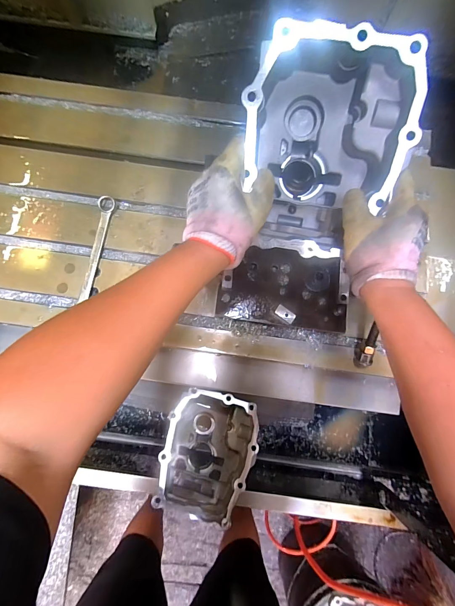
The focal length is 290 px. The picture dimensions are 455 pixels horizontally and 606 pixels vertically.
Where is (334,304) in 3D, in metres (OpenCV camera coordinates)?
(0.203, 0.002, 0.559)

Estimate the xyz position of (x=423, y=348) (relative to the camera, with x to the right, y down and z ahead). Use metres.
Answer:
(0.191, 0.044, 0.286)

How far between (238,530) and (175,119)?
3.796ft

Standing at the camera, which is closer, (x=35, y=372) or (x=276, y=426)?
(x=35, y=372)

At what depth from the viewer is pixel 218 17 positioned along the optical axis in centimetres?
101.4

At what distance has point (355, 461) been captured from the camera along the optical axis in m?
0.943

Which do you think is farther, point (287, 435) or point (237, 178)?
point (287, 435)

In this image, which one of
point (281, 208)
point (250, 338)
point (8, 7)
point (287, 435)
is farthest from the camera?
point (8, 7)

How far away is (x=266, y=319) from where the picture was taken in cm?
55.5

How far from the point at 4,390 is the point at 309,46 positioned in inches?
18.45

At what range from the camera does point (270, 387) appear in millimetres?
650

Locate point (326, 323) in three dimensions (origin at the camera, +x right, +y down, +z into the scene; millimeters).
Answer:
(187, 39, 555)

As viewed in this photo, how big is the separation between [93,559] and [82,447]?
1.306m

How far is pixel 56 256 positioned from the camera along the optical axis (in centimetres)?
58.9

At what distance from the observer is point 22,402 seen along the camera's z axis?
0.187 m

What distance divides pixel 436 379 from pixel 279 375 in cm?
39.7

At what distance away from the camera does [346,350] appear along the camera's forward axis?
0.568 m

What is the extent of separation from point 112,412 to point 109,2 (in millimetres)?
1421

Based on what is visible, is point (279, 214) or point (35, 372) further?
point (279, 214)

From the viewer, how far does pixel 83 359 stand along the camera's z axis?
21.9 cm

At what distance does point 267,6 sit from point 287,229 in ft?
3.397

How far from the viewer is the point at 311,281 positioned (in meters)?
0.558

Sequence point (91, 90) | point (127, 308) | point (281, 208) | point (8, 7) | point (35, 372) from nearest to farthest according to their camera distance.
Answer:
point (35, 372) < point (127, 308) < point (281, 208) < point (91, 90) < point (8, 7)
